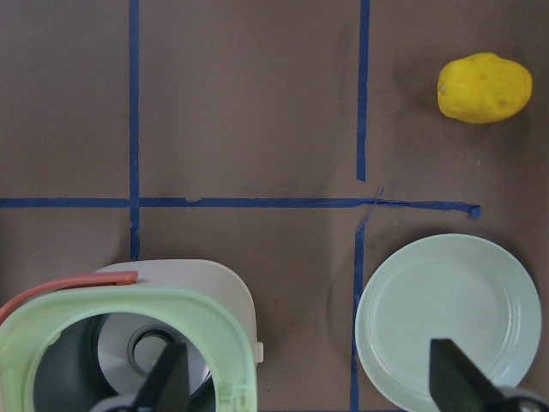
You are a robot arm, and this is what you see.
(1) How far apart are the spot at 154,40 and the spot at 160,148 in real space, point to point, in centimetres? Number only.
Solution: 11
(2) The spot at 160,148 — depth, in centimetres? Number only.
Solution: 43
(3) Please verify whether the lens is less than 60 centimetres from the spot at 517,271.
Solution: Yes.
